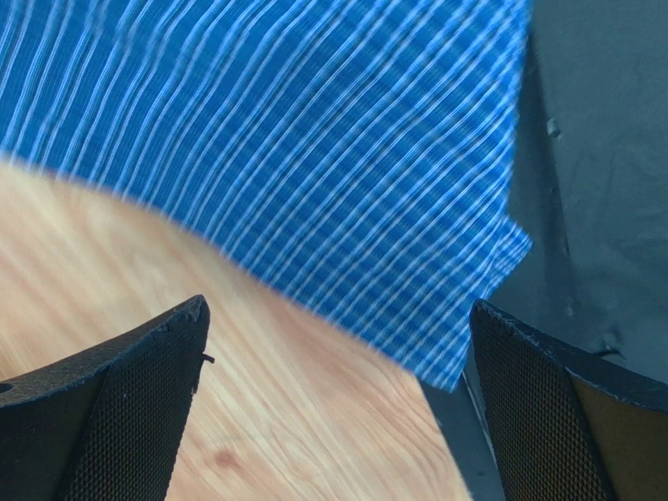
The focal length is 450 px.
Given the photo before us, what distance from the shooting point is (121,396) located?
0.090m

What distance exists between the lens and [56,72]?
14.5 cm

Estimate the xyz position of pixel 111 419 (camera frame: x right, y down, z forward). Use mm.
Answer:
(-43, 32, 86)

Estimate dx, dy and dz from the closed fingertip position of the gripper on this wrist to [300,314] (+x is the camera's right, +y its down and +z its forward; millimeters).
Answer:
(-17, 9, 57)

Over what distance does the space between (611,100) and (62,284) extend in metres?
0.226

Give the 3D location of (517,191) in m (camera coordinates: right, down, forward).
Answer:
(0.075, -0.024, 0.182)

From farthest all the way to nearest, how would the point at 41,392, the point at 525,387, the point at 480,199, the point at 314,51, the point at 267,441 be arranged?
the point at 267,441
the point at 480,199
the point at 314,51
the point at 525,387
the point at 41,392

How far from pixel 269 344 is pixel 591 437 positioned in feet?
0.513

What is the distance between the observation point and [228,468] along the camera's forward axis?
0.254 metres

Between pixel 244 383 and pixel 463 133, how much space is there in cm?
15.3

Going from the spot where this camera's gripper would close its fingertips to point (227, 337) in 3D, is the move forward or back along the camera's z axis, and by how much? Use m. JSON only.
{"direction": "forward", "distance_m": 0.058}

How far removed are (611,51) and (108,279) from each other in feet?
0.688

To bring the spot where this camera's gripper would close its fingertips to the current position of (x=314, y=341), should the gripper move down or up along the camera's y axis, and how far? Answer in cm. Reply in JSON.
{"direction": "down", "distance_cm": 2.3}

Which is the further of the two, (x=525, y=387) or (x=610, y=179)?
(x=610, y=179)

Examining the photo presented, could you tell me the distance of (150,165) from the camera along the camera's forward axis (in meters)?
0.164

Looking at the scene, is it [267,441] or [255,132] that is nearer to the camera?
[255,132]

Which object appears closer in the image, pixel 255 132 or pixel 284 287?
pixel 255 132

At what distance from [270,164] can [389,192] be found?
4.4 centimetres

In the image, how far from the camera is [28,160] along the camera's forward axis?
158 millimetres

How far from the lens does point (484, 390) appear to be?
13.3 centimetres

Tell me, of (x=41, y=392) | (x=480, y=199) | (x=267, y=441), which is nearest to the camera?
(x=41, y=392)

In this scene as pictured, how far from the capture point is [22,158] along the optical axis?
0.157 meters

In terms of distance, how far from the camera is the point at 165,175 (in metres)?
0.166

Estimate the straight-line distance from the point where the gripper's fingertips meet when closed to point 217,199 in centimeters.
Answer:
6.5

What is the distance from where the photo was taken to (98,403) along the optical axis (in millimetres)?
82

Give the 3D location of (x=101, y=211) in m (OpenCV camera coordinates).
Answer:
(-0.088, -0.015, 0.171)

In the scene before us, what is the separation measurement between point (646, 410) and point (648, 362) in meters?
0.222
